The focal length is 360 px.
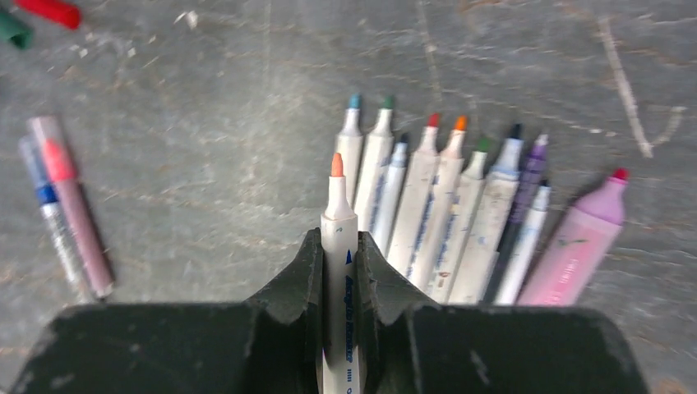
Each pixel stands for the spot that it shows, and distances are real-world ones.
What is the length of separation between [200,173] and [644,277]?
0.250m

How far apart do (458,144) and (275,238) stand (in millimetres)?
116

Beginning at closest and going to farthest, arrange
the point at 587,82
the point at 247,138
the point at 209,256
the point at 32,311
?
the point at 587,82, the point at 247,138, the point at 209,256, the point at 32,311

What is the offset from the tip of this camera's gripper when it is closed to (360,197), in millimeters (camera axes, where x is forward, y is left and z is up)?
(41, -9, 17)

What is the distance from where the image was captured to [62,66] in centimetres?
20.9

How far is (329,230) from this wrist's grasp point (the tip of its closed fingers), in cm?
1.6

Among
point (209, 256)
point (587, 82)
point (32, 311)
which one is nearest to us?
point (587, 82)

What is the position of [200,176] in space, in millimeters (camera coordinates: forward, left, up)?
(211, 87, 13)

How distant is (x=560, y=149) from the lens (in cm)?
17.5

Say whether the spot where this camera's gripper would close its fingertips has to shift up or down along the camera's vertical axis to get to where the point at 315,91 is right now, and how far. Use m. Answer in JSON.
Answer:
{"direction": "up", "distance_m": 0.073}

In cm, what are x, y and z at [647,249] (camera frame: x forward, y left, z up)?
(18.0, -15.4, -2.7)

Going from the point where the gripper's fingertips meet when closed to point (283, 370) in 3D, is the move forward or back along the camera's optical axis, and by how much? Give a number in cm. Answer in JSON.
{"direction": "back", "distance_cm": 10.0}

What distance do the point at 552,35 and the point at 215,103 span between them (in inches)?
6.85

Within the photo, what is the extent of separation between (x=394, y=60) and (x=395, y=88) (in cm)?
1.3

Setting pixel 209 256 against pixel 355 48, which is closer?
pixel 355 48

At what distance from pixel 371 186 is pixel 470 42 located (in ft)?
0.279

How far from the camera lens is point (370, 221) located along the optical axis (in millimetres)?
192

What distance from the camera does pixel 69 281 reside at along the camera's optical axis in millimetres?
249

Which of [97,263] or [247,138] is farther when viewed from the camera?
[97,263]

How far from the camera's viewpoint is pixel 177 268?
23.1cm

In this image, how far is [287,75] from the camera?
0.617 feet

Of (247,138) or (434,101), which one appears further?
(247,138)

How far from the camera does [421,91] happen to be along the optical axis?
0.588 ft

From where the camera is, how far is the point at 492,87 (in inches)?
6.82

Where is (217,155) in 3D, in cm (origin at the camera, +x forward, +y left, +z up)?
(20.6, 7.5, 2.5)

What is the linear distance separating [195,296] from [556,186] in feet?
0.740

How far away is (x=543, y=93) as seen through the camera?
17.0 centimetres
